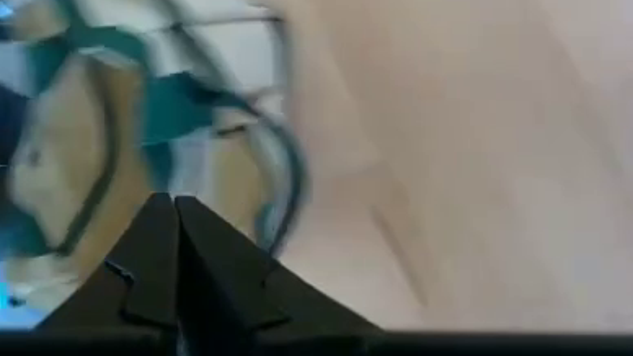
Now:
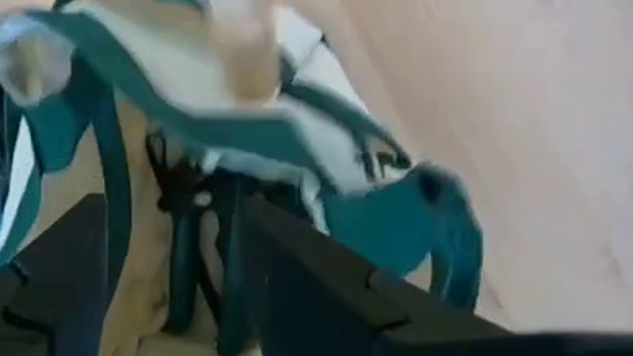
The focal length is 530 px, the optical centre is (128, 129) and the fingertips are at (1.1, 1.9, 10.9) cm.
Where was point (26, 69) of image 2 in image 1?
[34, 20]
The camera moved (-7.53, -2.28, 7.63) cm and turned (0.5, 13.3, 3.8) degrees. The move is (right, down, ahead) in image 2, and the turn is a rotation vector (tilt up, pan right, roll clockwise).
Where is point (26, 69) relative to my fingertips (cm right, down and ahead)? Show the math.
Match in image 1: (34, 20)
Lens distortion: small
Corrected for the turn = (34, 20) rotated by (-0.5, -13.3, -3.8) degrees = (-108, 28)
Disparity in x = -108 - 26 = -134 px
Pixels from centre = -108 - 128 = -236 px
Depth = (focal length * move right - pixels from centre * move ahead) / disparity = (530 * (-7.53) - (-236) * 7.63) / (-134) = (-3990.9 - (-1800.68)) / (-134) = -2190.22 / (-134) = 16.3 cm
Right of the camera = (x - centre x) * depth / focal length = (26 - 128) * 16.3 / 530 = -3.1 cm
Down from the camera = (y - centre y) * depth / focal length = (69 - 129) * 16.3 / 530 = -1.8 cm
Offset = (right, down, depth) - fingertips = (-3.1, -1.8, 16.3) - (1.1, 1.9, 10.9) = (-4.2, -3.7, 5.4) cm
Would closing now pinch that exact spot? no
